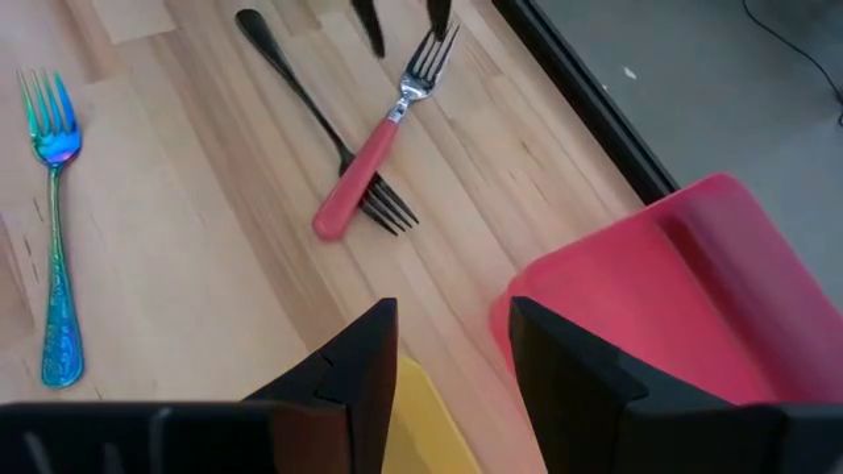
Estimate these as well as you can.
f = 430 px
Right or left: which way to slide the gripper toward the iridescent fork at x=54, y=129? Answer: Left!
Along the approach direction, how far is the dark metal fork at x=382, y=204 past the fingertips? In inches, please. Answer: Looks like 7.0 inches.
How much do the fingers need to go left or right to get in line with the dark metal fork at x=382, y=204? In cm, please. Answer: I'd say 3.5 centimeters left.
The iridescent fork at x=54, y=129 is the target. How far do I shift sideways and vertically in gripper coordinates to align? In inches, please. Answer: Go 8.8 inches left and 1.1 inches up.
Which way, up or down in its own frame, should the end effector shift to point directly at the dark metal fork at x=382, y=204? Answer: Go down.
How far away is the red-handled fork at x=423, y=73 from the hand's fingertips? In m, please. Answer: Approximately 0.266 meters.
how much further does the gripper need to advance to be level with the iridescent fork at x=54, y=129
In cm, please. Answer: I'd say 15.9 centimeters.
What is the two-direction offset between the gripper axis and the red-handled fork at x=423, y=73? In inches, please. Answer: Go 0.3 inches left and 2.4 inches up.
